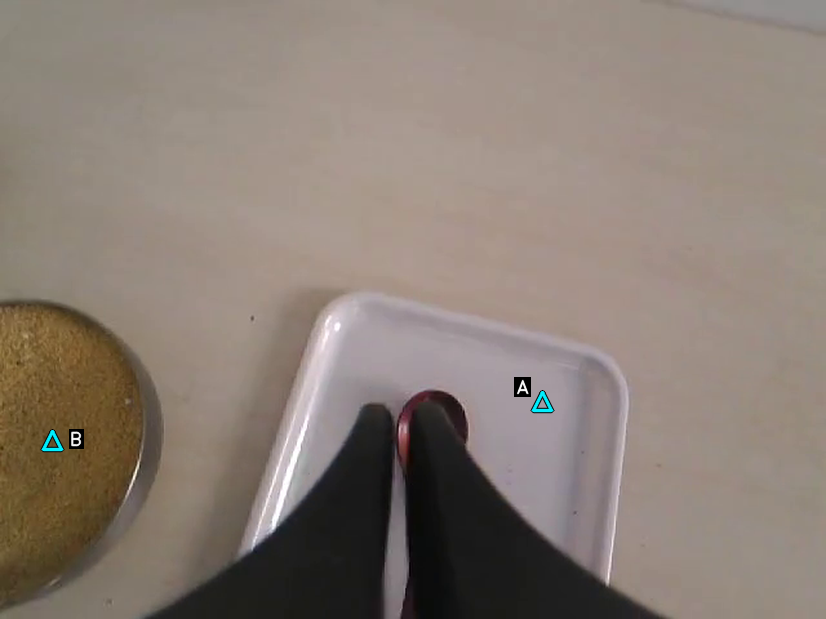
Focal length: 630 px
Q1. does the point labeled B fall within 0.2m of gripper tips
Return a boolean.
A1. false

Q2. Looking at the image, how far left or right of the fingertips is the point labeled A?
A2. right: 0.086m

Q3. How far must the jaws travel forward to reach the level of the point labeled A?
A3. 0.245m

